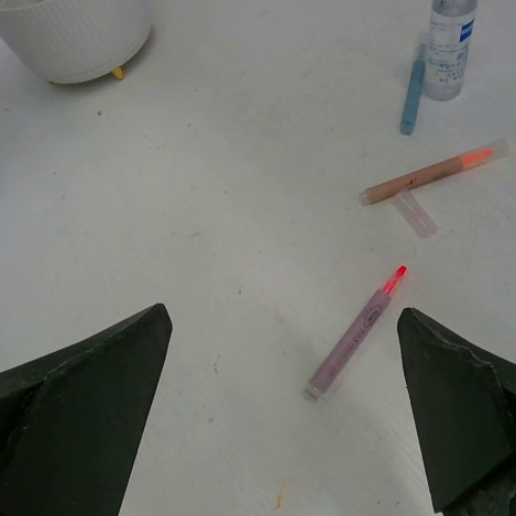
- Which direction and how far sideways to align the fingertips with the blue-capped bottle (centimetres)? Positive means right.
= +11.3
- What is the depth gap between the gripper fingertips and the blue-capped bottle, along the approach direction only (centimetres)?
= 25.1
